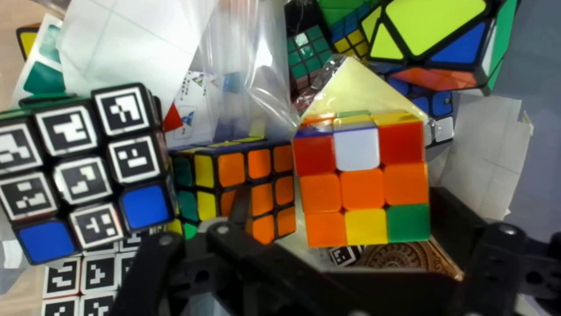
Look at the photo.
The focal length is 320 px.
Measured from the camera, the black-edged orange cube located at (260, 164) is 15.9 cm away.
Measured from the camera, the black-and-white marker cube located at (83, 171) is 11.1 cm away.
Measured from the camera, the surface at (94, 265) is 16.3 cm away.
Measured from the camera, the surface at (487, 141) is 20.0 cm away.
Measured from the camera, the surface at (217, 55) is 18.2 cm away.
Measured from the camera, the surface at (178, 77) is 16.8 cm away.
